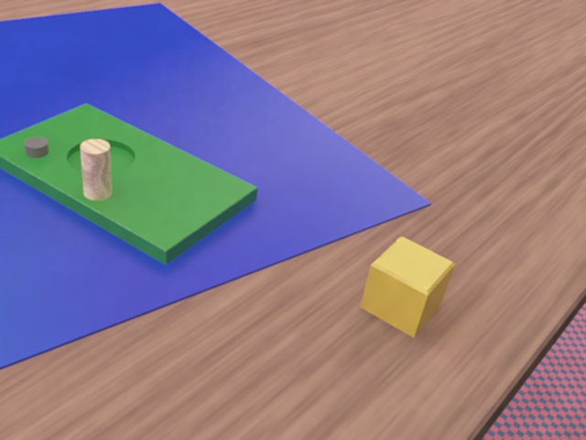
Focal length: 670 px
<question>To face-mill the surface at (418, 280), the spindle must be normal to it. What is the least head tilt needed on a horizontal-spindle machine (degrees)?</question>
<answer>88</answer>
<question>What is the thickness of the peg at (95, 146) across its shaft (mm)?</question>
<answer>16</answer>
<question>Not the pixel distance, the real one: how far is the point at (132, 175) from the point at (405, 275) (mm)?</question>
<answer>185</answer>
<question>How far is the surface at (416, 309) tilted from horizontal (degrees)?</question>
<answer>90</answer>
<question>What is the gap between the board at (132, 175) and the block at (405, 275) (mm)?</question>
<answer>101</answer>
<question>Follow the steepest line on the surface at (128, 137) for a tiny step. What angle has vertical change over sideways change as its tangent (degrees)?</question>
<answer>0</answer>
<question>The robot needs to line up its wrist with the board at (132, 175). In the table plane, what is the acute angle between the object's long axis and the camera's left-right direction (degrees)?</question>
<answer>34</answer>
